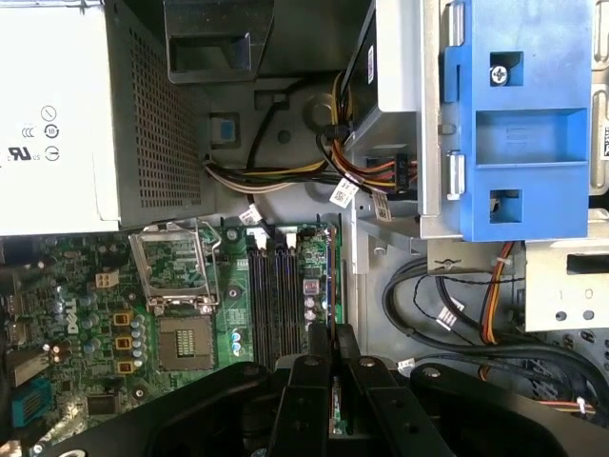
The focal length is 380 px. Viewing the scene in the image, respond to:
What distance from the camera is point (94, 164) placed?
0.425 ft

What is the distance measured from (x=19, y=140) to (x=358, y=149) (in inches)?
6.32

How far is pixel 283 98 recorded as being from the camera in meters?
0.273

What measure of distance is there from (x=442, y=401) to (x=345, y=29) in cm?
16.0

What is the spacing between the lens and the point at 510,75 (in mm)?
124

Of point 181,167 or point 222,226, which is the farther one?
point 222,226

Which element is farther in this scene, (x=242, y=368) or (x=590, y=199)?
(x=590, y=199)

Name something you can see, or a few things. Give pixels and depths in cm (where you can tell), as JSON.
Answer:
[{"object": "board", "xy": [58, 266], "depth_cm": 27.6}, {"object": "cables", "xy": [344, 192]}, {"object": "power supply", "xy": [58, 115], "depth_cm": 12.8}]

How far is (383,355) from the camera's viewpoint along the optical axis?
0.302 meters

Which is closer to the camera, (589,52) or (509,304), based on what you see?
(589,52)

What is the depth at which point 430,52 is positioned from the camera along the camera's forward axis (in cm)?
12.3

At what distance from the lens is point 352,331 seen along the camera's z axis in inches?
6.23

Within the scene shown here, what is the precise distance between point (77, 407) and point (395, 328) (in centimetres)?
25.4

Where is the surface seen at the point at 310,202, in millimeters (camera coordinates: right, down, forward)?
(4, -23, 285)

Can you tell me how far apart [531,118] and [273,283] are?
7.61 inches

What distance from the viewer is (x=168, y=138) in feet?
0.617

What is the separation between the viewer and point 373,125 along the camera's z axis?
15.1 cm

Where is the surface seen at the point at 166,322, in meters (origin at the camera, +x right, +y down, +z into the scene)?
(-0.103, 0.066, 0.279)
